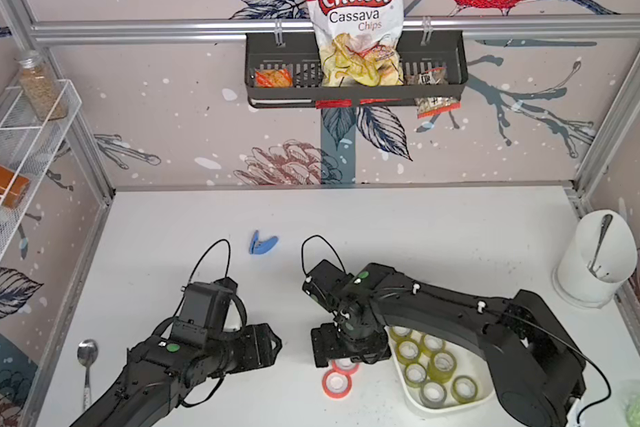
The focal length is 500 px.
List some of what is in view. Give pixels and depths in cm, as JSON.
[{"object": "blue tape cutter", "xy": [258, 246], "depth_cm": 109.4}, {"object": "white wire shelf", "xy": [39, 111], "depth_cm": 88.2}, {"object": "metal spoon", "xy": [88, 350], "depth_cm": 93.3}, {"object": "white utensil holder", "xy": [601, 255], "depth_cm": 96.8}, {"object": "glass spice jar", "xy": [45, 95], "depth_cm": 86.7}]
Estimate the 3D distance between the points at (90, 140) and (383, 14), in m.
0.730
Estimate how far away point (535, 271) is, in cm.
107.4
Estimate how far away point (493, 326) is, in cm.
54.5
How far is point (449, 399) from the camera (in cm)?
88.8
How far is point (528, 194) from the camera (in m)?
1.225
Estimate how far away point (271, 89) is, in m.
0.916
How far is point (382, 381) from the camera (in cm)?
90.9
